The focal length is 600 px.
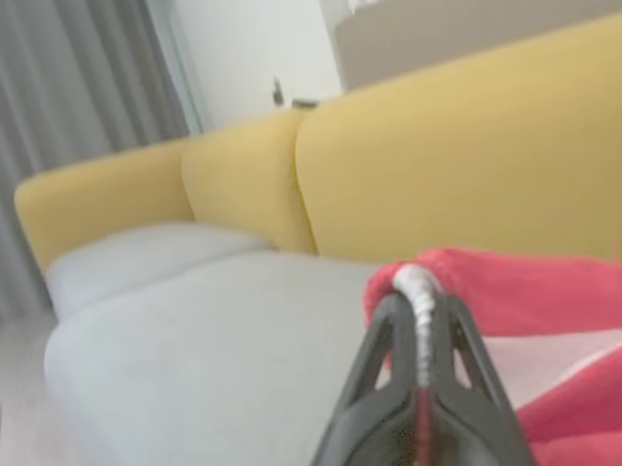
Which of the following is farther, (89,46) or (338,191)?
(89,46)

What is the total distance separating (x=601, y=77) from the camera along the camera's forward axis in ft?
2.238

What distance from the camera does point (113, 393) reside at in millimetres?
847

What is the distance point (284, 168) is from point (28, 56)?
2.223 meters

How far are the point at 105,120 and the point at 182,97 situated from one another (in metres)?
0.420

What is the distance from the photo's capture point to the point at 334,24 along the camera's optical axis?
1.830 meters

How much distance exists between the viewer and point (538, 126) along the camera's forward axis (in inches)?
30.64

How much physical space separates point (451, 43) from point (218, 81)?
5.519 feet

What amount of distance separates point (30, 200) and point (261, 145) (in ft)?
4.326

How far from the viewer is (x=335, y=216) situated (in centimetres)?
144.2

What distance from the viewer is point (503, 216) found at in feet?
2.905

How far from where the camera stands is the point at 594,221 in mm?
727

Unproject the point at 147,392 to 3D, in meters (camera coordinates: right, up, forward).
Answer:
(-0.203, -0.204, 0.789)

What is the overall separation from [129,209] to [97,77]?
3.610 ft

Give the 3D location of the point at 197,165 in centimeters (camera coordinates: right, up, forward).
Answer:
(-41.8, 25.3, 238.8)

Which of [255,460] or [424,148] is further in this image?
[424,148]

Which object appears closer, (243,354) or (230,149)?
(243,354)

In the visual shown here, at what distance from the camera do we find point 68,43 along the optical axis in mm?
3352

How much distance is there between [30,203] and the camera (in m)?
2.628

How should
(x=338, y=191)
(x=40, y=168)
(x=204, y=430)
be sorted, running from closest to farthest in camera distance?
(x=204, y=430), (x=338, y=191), (x=40, y=168)

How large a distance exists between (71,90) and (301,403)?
3133mm

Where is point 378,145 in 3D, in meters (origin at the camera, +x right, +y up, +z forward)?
(0.135, 0.173, 1.179)

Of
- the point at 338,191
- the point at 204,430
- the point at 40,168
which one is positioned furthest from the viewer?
the point at 40,168
